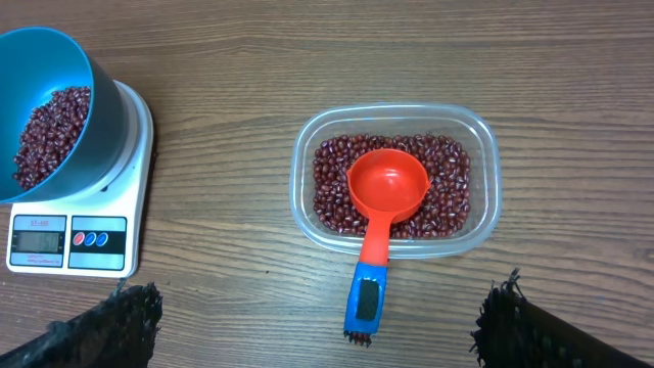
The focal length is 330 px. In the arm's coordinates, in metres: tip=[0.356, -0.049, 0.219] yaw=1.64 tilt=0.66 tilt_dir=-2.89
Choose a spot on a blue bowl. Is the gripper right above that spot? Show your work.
Blue bowl: pixel (46, 64)
Where the gripper would land: (353, 276)
Offset right in the image: about -0.322 m
Offset up in the image: about 0.209 m
Image right, in the arm's axes = (cos(yaw), sin(yaw)) = (cos(1.64), sin(1.64)) = (-0.069, 0.998)
Image up, in the arm's axes = (-sin(yaw), cos(yaw)) = (-0.998, -0.069)
Move = offset right * image right + offset up * image up = -0.322 * (-0.069, 0.998) + 0.209 * (-0.998, -0.069) = (-0.186, -0.336) m
New position = tip + move = (0.356, -0.049) + (-0.186, -0.336) = (0.170, -0.385) m
Length of the move = sqrt((-0.186)^2 + (-0.336)^2) = 0.384 m
Lined up (within 0.02 m)? 0.384 >= 0.02, so no
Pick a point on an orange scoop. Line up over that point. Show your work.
Orange scoop: pixel (389, 183)
Where the gripper would land: (353, 276)
Offset right in the image: about 0.030 m
Offset up in the image: about 0.078 m
Image right, in the arm's axes = (cos(yaw), sin(yaw)) = (cos(1.64), sin(1.64)) = (-0.069, 0.998)
Image up, in the arm's axes = (-sin(yaw), cos(yaw)) = (-0.998, -0.069)
Move = offset right * image right + offset up * image up = 0.030 * (-0.069, 0.998) + 0.078 * (-0.998, -0.069) = (-0.080, 0.025) m
New position = tip + move = (0.356, -0.049) + (-0.080, 0.025) = (0.276, -0.024) m
Length of the move = sqrt((-0.080)^2 + 0.025^2) = 0.084 m
Already lined up (within 0.02 m)? 0.084 >= 0.02, so no
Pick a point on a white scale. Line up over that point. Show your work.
White scale: pixel (74, 233)
Where the gripper would land: (353, 276)
Offset right in the image: about -0.303 m
Offset up in the image: about 0.035 m
Image right, in the arm's axes = (cos(yaw), sin(yaw)) = (cos(1.64), sin(1.64)) = (-0.069, 0.998)
Image up, in the arm's axes = (-sin(yaw), cos(yaw)) = (-0.998, -0.069)
Move = offset right * image right + offset up * image up = -0.303 * (-0.069, 0.998) + 0.035 * (-0.998, -0.069) = (-0.014, -0.305) m
New position = tip + move = (0.356, -0.049) + (-0.014, -0.305) = (0.342, -0.354) m
Length of the move = sqrt((-0.014)^2 + (-0.305)^2) = 0.305 m
Already lined up (within 0.02 m)? 0.305 >= 0.02, so no
